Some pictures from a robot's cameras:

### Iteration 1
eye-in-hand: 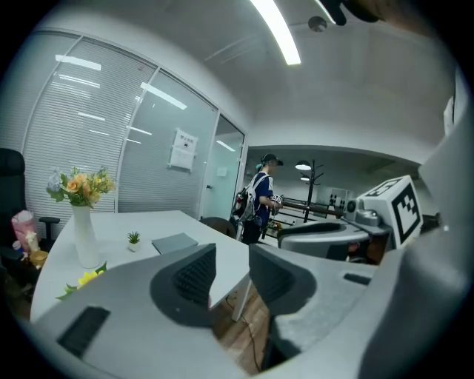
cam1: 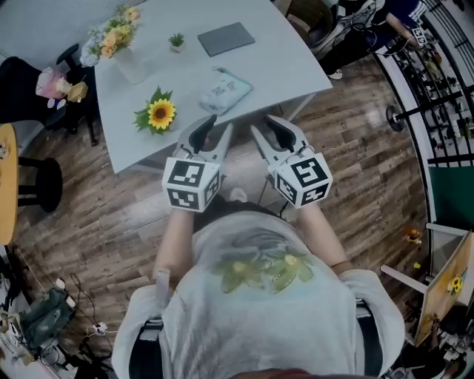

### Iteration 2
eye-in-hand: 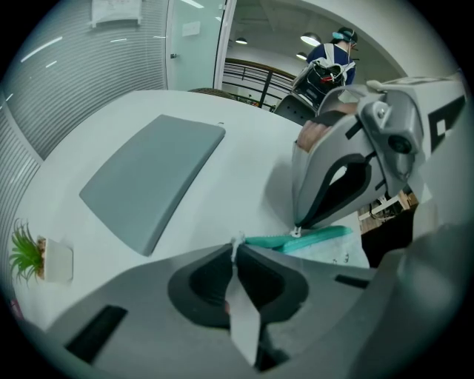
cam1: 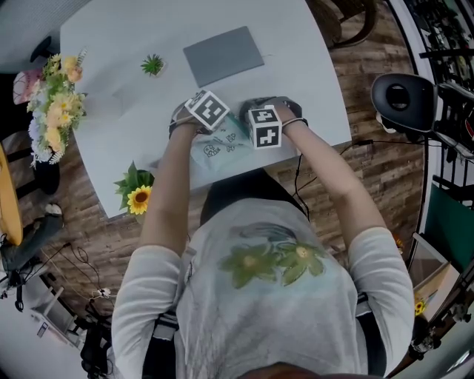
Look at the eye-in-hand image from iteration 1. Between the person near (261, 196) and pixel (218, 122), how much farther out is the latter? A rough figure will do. 2 ft.
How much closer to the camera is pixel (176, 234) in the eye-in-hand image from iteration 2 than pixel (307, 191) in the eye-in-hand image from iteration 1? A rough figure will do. 11 ft.
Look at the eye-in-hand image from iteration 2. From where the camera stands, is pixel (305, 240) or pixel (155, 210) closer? Pixel (155, 210).
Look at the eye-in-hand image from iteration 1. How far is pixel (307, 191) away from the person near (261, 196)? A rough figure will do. 9 ft.
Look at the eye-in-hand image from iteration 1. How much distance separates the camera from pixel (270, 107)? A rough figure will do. 8 ft.
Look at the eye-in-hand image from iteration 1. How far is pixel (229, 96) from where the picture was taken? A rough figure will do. 6 ft.
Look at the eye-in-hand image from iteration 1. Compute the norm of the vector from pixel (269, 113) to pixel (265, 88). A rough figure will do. 3 ft.
